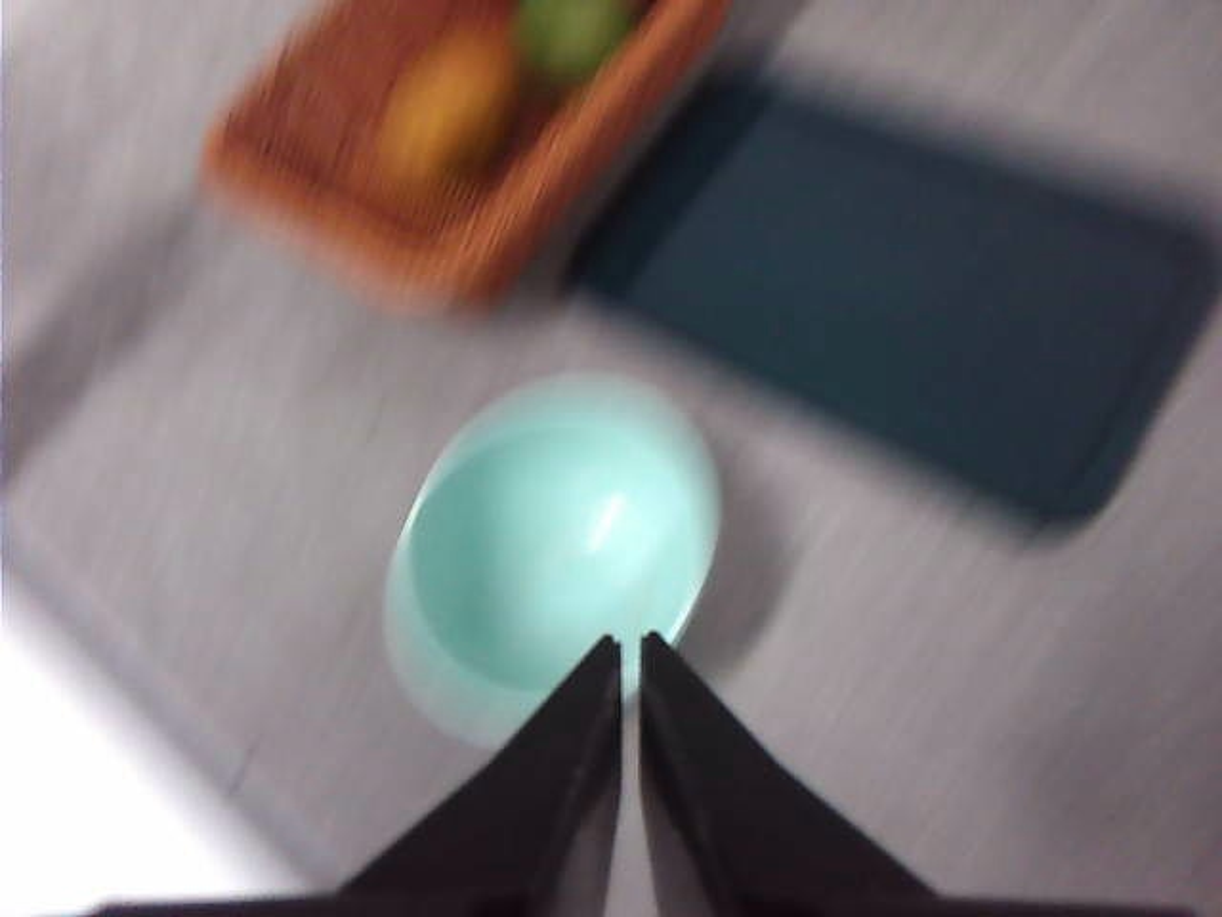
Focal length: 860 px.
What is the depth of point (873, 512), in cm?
35.3
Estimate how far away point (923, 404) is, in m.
0.365
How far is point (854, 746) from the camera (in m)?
0.316
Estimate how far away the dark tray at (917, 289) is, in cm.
41.3
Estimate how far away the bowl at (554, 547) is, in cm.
37.6
